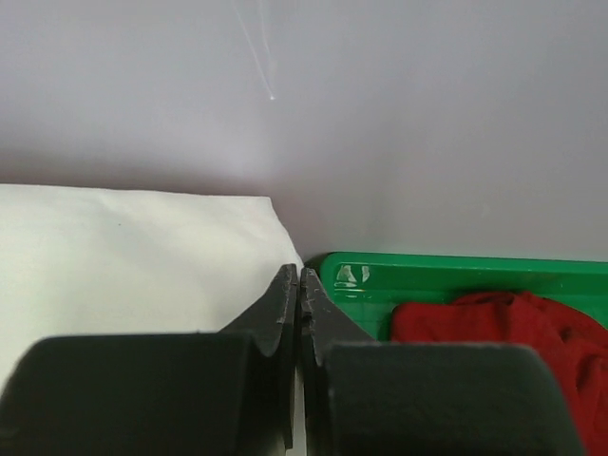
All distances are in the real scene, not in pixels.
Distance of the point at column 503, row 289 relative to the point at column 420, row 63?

~11.3 inches

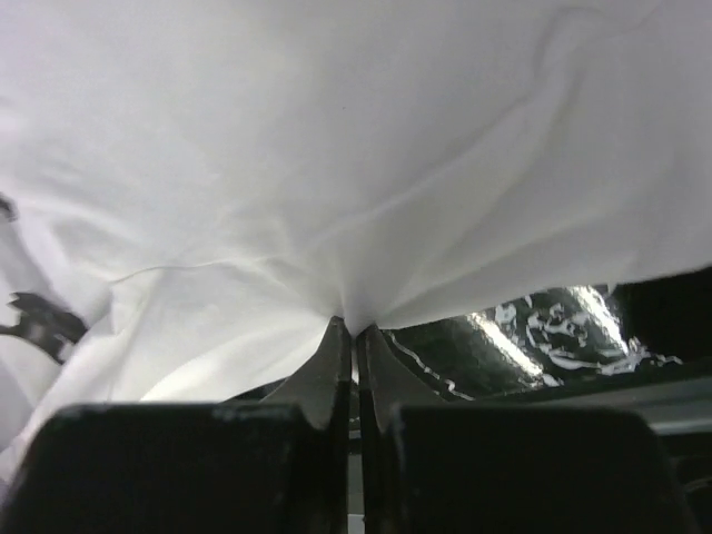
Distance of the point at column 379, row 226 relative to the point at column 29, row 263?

~8.0 inches

